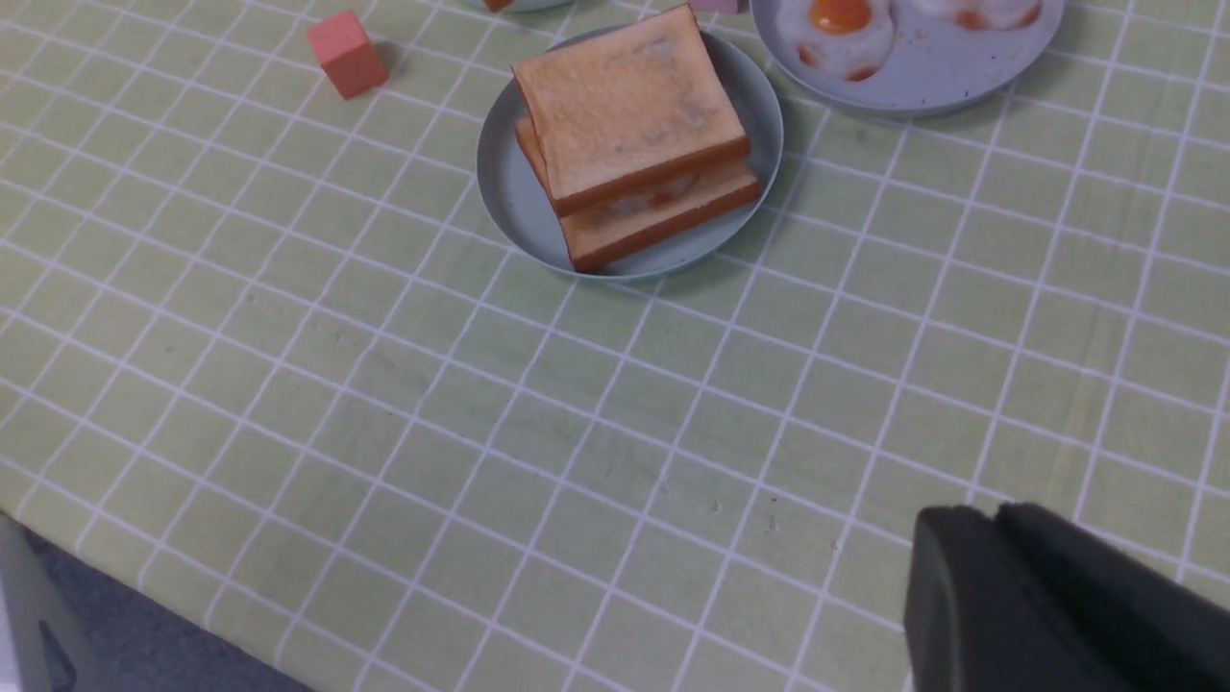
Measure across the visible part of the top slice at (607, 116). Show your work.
Actual size ≈ 10.9 cm
Opposite edges: (538, 140), (718, 78)
Size in the image = √((718 - 538)² + (140 - 78)²) = 190 px
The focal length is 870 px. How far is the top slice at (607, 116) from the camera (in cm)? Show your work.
Distance from the camera = focal length · actual size / size in the image = 870 · 10.9 / 190 = 49.9 cm
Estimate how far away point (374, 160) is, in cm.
57.7
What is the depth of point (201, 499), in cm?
49.5
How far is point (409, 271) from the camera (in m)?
0.537
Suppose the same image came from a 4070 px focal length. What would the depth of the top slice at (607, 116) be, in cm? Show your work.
Distance from the camera = focal length · actual size / size in the image = 4070 · 10.9 / 190 = 233.5 cm
